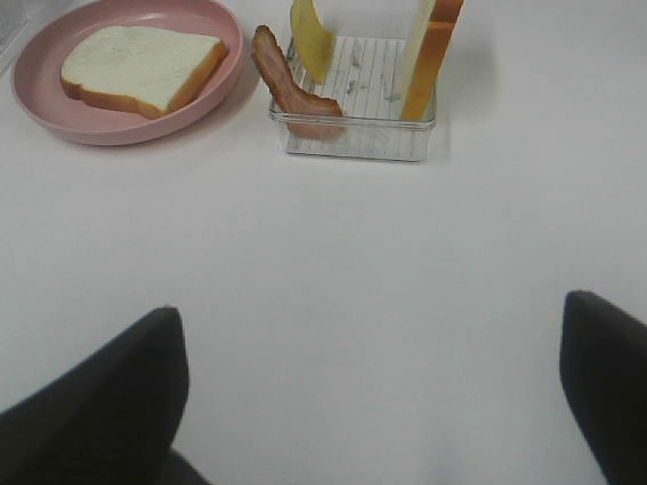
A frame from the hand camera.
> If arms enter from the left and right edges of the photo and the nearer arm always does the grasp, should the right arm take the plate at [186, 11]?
No
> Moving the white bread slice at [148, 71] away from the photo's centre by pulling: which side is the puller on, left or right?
Left
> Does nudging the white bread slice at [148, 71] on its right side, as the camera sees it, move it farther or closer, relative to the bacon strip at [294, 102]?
Farther
